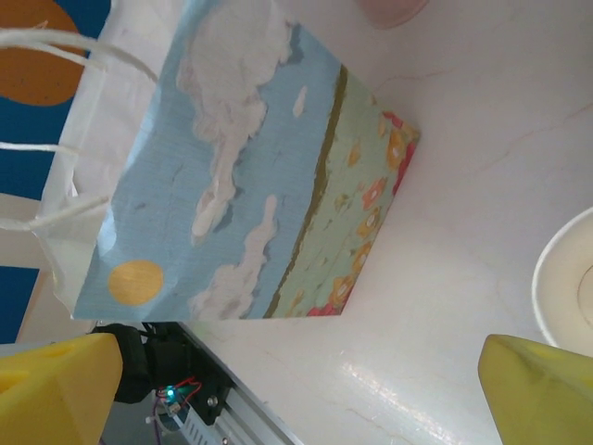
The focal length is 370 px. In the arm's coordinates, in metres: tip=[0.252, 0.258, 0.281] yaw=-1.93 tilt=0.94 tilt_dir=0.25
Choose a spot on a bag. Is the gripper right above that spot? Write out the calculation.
Bag: pixel (258, 173)
Going straight down, the gripper lands at: (497, 330)
Error right in the picture ≈ -0.092 m
Error up in the picture ≈ 0.098 m
Picture right, in the arm's axes = (cos(yaw), sin(yaw)) = (cos(-1.93), sin(-1.93)) = (-0.352, -0.936)
Picture up, in the arm's axes = (-sin(yaw), cos(yaw)) = (0.936, -0.352)
Move = error right · picture right + error up · picture up = -0.092 · (-0.352, -0.936) + 0.098 · (0.936, -0.352) = (0.124, 0.052) m
Goal = tip + move = (0.252, 0.258) + (0.124, 0.052) = (0.376, 0.310) m
Length of the move = √(0.124² + 0.052²) = 0.134 m
Lined up (within 0.02 m)? 0.134 ≥ 0.02, so no
